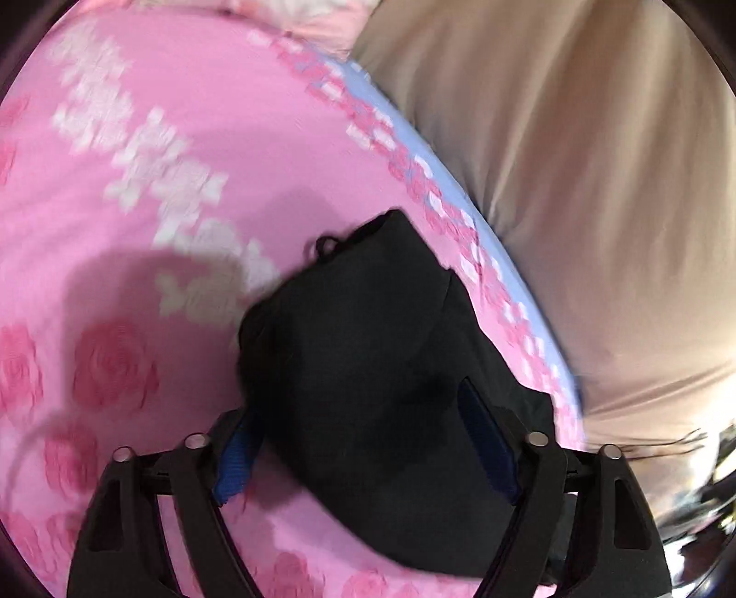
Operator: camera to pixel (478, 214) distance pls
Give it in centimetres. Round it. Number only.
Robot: 46
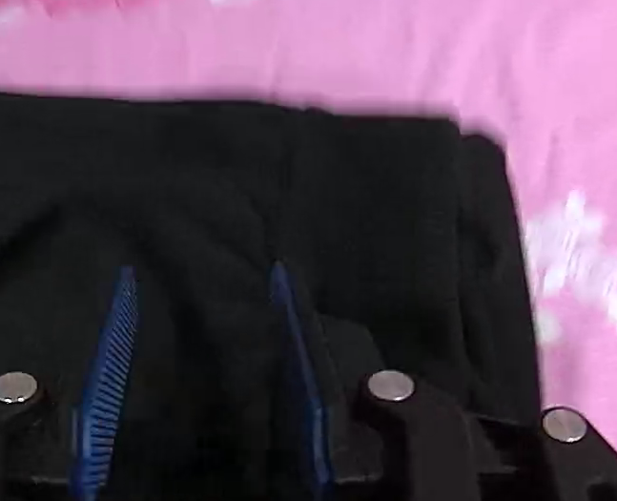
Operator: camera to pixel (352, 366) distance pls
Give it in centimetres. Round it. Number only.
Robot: 9
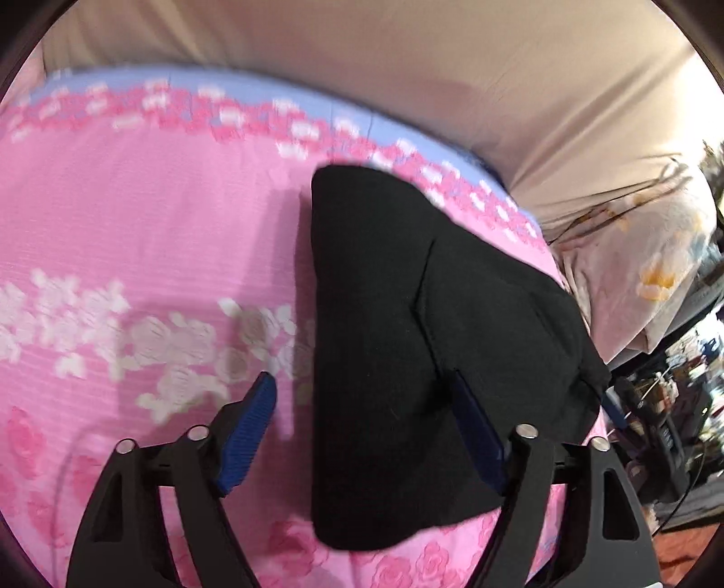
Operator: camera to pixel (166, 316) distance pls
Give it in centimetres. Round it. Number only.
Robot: 13
